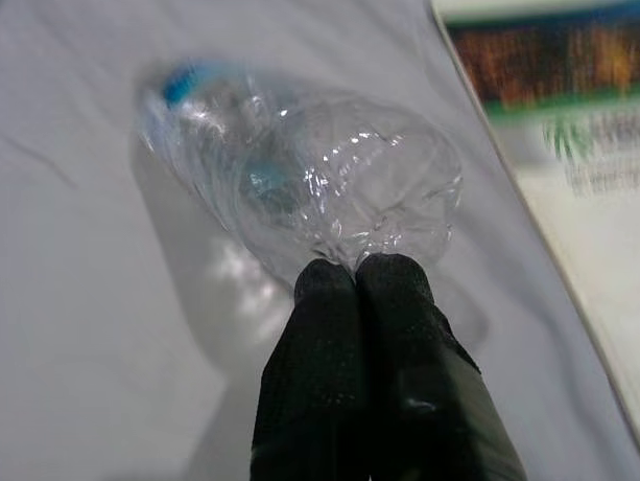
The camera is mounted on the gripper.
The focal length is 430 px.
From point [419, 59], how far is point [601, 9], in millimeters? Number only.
108
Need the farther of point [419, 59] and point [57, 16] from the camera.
point [57, 16]
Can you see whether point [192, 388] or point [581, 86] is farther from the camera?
point [581, 86]
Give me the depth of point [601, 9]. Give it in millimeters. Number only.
224
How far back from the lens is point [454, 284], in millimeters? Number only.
155
